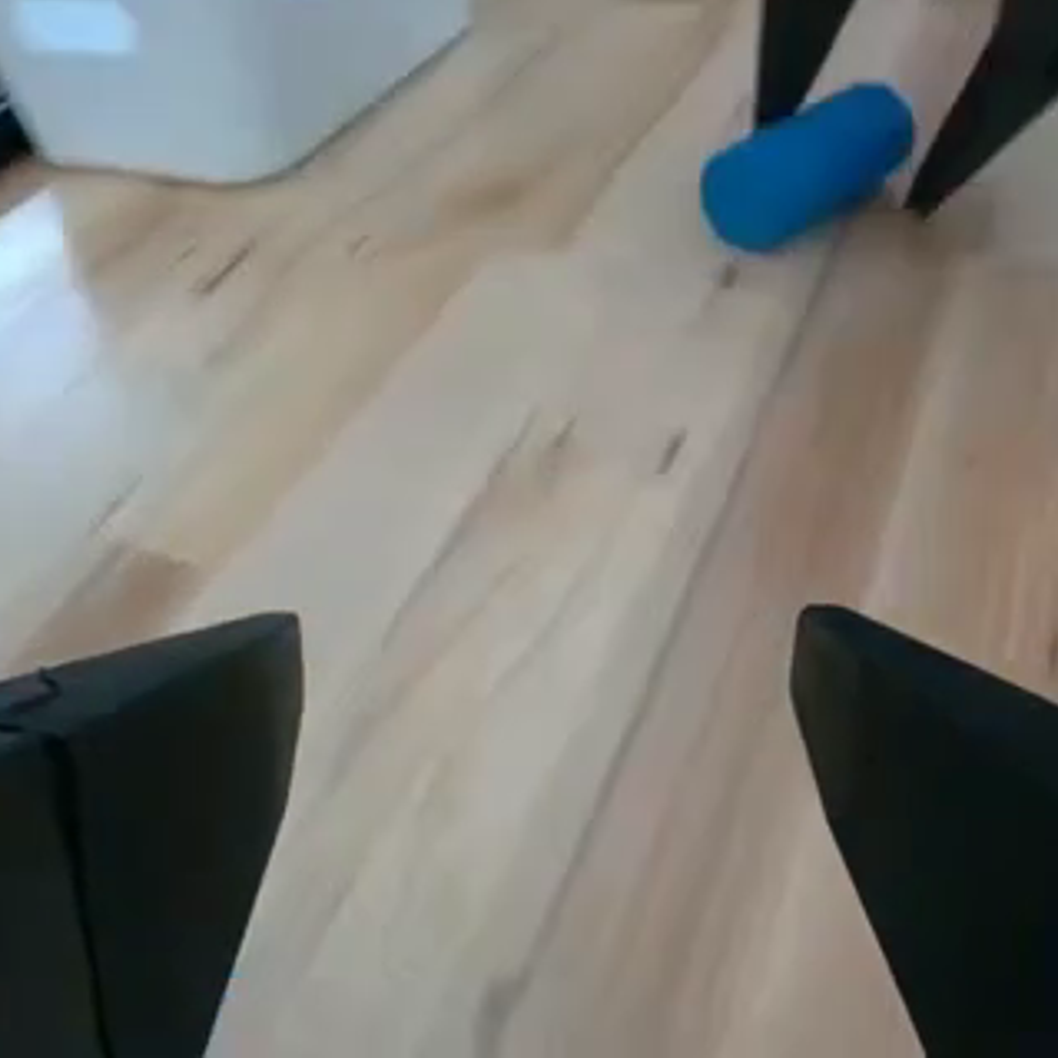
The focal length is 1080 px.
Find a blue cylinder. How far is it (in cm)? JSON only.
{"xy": [804, 164], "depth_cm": 30.3}
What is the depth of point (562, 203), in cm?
35.1
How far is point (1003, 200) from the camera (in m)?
0.318
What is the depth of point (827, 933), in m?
0.164
